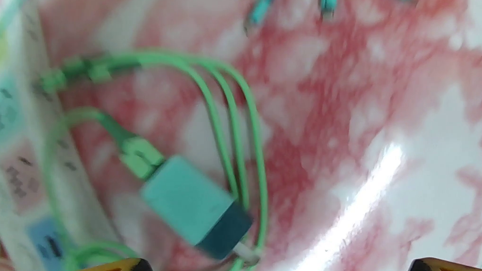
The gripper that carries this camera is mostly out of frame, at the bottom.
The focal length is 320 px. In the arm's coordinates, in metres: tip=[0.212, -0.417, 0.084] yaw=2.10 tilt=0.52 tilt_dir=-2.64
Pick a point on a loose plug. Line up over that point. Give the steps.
Loose plug: pixel (198, 206)
Where the gripper would land: (259, 215)
Error right in the image: about -0.027 m
Error up in the image: about 0.011 m
Image right, in the arm's axes = (cos(yaw), sin(yaw)) = (cos(2.10), sin(2.10)) = (-0.505, 0.863)
Image up, in the arm's axes = (-sin(yaw), cos(yaw)) = (-0.863, -0.505)
Move = error right * image right + error up * image up = -0.027 * (-0.505, 0.863) + 0.011 * (-0.863, -0.505) = (0.004, -0.029) m
New position = tip + move = (0.212, -0.417) + (0.004, -0.029) = (0.216, -0.446) m
Distance to move = sqrt(0.004^2 + (-0.029)^2) = 0.029 m
Lined up before the move (within 0.02 m)? 0.029 >= 0.02, so no
